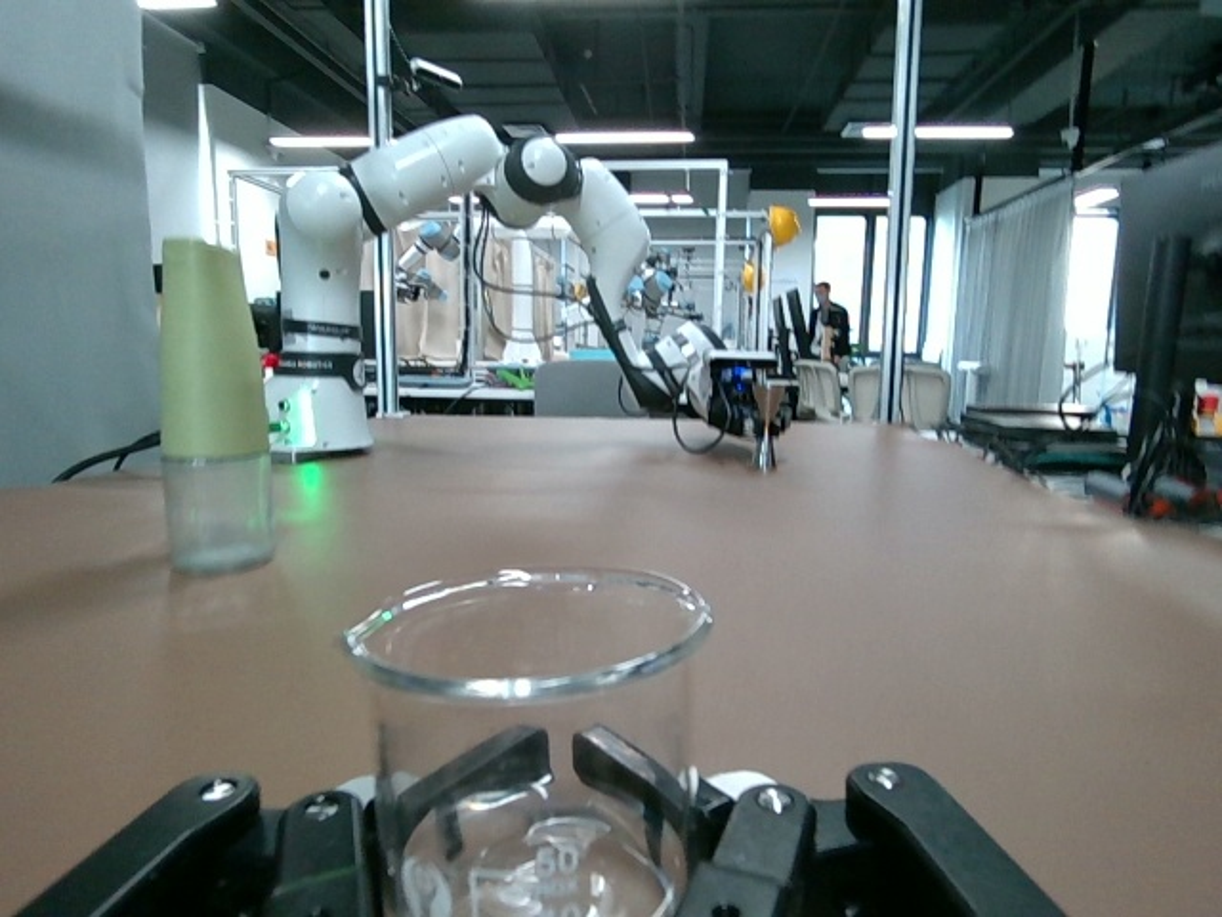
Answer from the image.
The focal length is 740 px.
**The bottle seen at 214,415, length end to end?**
23.1 centimetres.

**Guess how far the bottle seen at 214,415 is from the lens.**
51.8 centimetres.

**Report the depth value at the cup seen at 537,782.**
10.4 centimetres.

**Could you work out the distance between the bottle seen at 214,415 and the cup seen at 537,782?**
50.0 centimetres.

